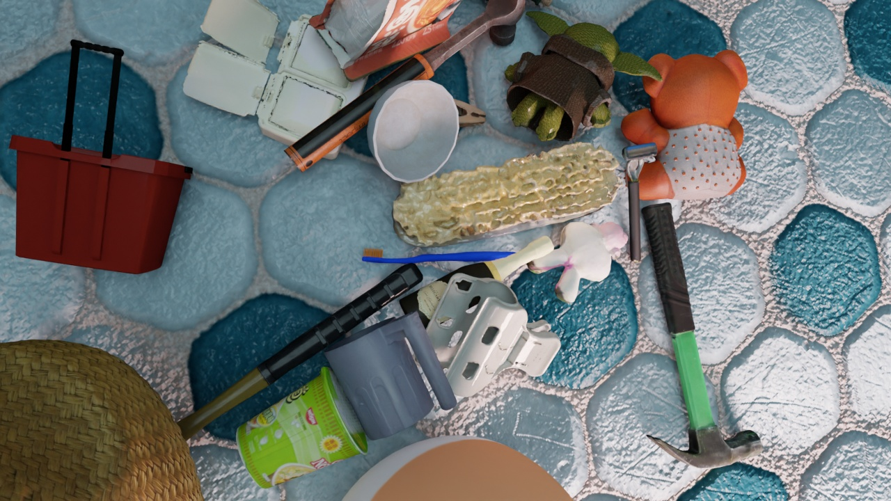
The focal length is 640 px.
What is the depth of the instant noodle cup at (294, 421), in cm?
65.5
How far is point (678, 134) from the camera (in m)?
0.720
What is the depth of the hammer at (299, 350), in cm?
65.4
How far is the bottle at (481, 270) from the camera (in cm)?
71.5
